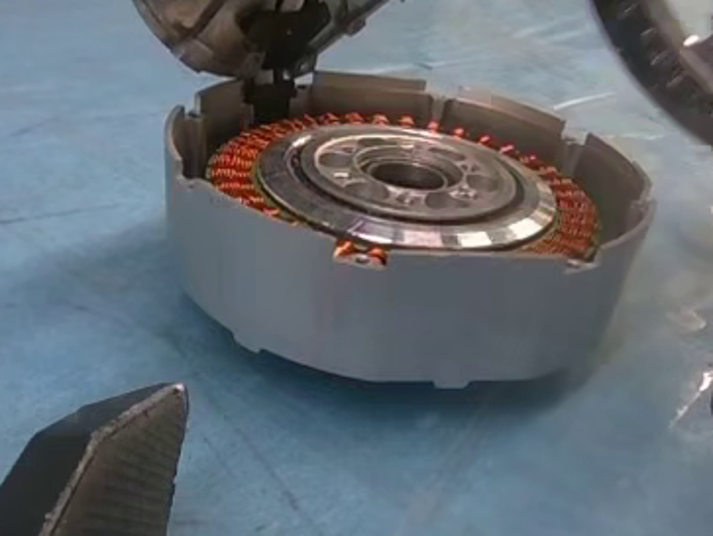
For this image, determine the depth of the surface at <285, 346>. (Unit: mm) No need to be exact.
approx. 124 mm
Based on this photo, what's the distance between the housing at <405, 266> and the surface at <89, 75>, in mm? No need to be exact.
approx. 188 mm
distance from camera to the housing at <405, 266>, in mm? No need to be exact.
approx. 113 mm
